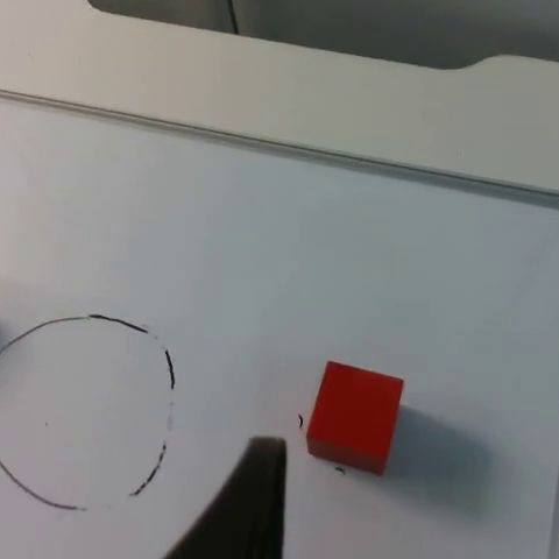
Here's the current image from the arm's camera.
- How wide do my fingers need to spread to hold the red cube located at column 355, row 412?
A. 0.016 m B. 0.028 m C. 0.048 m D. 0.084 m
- C. 0.048 m
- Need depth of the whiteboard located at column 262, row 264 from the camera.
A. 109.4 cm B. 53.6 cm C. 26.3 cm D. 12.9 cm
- B. 53.6 cm
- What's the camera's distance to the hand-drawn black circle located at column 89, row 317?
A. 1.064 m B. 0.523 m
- B. 0.523 m
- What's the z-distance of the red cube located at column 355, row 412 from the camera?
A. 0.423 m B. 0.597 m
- A. 0.423 m
